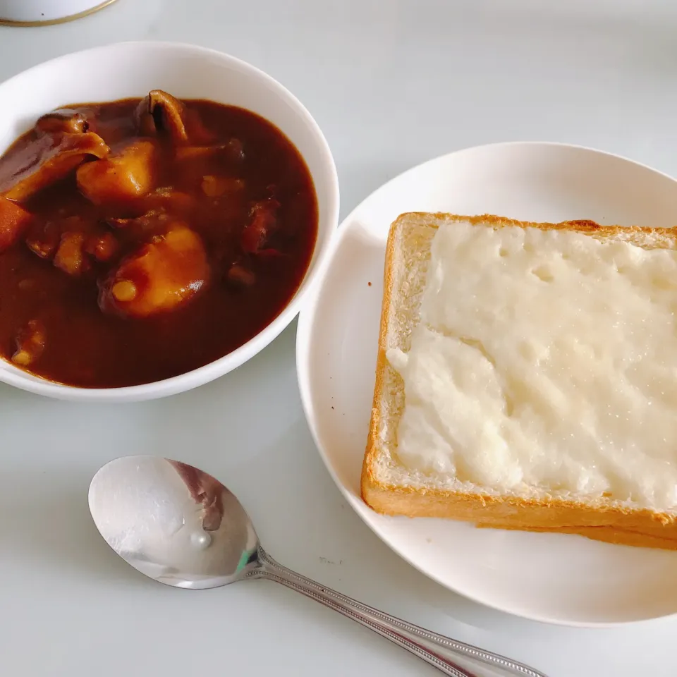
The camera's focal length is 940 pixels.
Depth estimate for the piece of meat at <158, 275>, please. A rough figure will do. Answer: Approximately 0.37 metres
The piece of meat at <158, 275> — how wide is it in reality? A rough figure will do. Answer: Approximately 0.03 metres
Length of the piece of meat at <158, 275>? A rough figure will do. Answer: Approximately 0.05 metres
